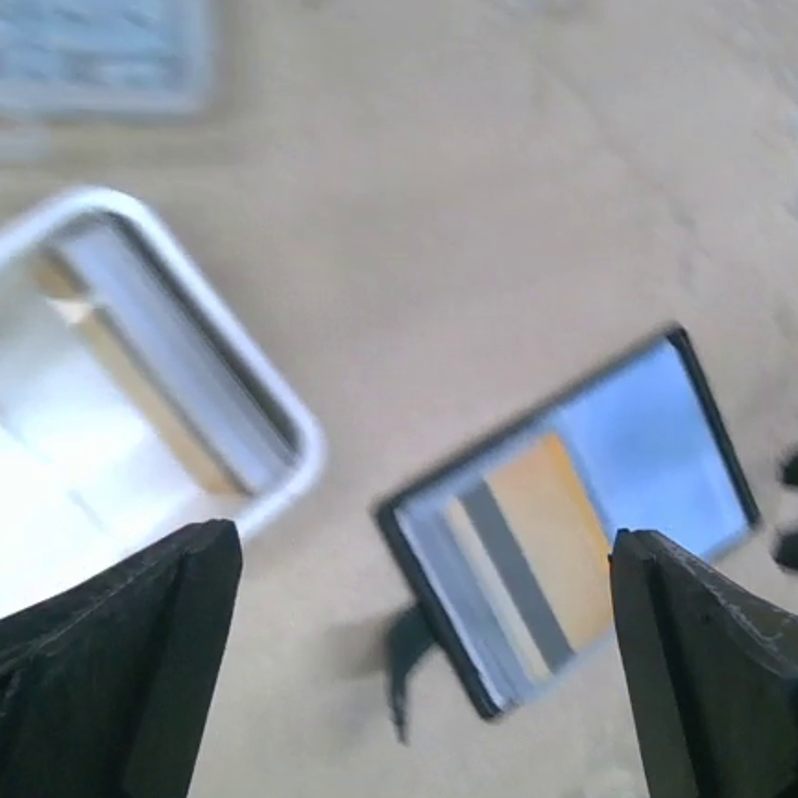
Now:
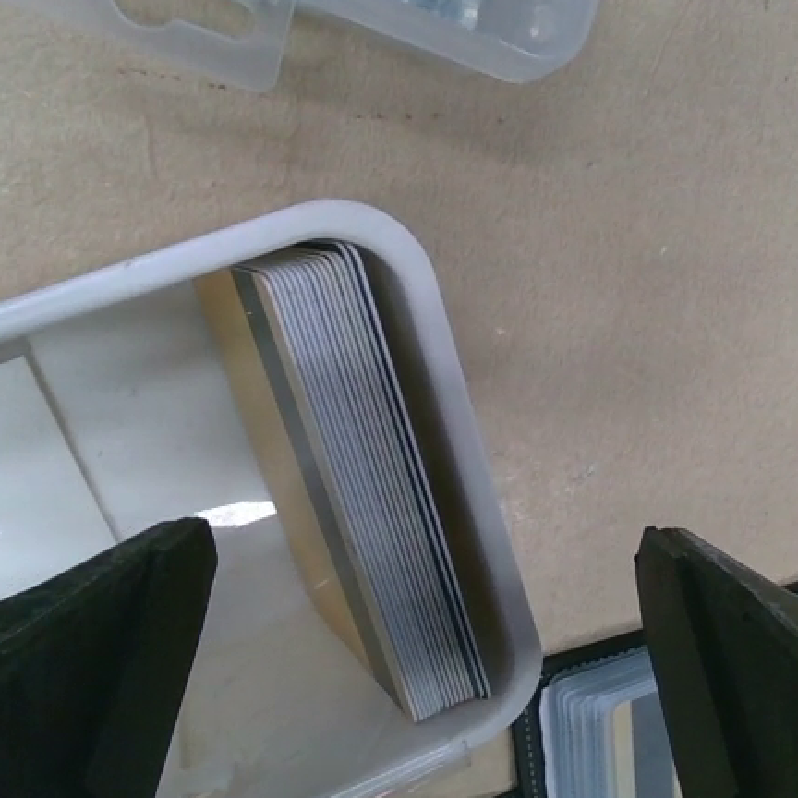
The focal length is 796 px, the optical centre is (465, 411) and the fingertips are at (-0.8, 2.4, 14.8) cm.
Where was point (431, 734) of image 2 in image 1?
[266, 494]
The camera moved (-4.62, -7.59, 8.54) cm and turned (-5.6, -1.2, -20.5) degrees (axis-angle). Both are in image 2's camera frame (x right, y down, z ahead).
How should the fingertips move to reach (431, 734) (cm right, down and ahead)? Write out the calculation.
Same point in image 1: (266, 494)
Lens distortion: small
Without the rotation = (266, 494) rotated by (5.6, 1.2, 20.5) degrees = (281, 346)
Shift in y = 346 - 734 = -388 px
Pixels from centre = 346 - 411 = -65 px
Depth = (focal length · move down - pixels from centre · move ahead) / shift = (796 · (-7.59) - (-65) · 8.54) / (-388) = (-6041.64 - (-555.1)) / (-388) = -5486.54 / (-388) = 14.1 cm
Right of the camera = (x - centre x) · depth / focal length = (431 - 465) · 14.1 / 796 = -0.6 cm
Down from the camera = (y - centre y) · depth / focal length = (734 - 411) · 14.1 / 796 = 5.7 cm
Offset = (right, down, depth) - fingertips = (-0.6, 5.7, 14.1) - (-0.8, 2.4, 14.8) = (0.2, 3.3, -0.7) cm
If I closed now, would that point be between the fingertips? maybe
